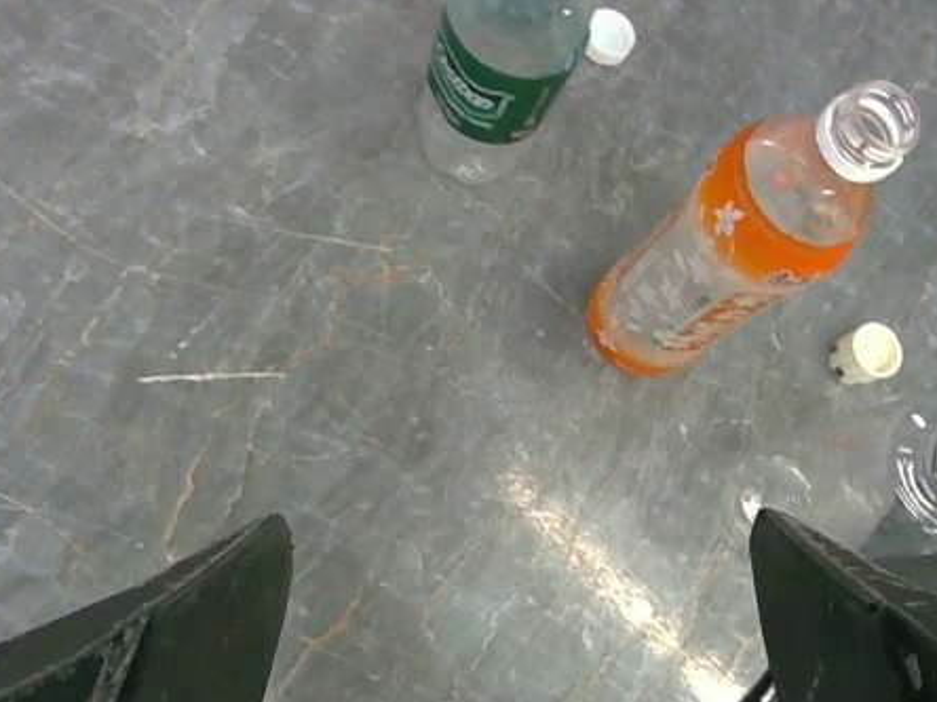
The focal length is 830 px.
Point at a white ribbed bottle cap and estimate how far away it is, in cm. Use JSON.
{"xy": [610, 28], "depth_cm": 50.3}
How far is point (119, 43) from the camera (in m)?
0.43
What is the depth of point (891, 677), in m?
0.10
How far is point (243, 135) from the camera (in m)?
0.44
